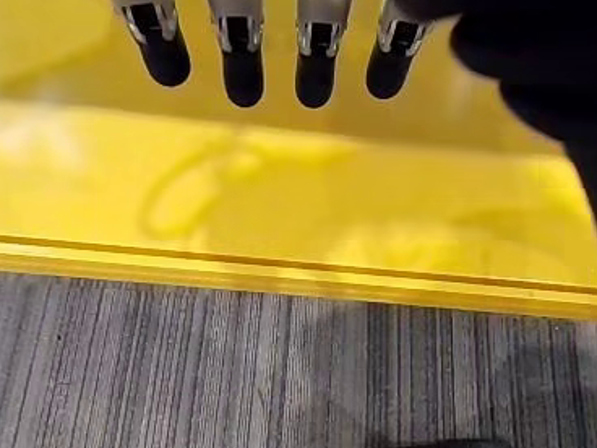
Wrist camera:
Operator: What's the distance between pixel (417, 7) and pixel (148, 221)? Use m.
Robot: 0.371m.
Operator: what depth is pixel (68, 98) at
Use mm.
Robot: 448mm.
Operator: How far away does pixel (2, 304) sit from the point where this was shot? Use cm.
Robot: 57.9cm.
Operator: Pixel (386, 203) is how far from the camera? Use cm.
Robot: 43.4cm.
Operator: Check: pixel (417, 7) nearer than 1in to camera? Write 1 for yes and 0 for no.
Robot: 0
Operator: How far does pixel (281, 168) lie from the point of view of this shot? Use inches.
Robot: 17.4in.
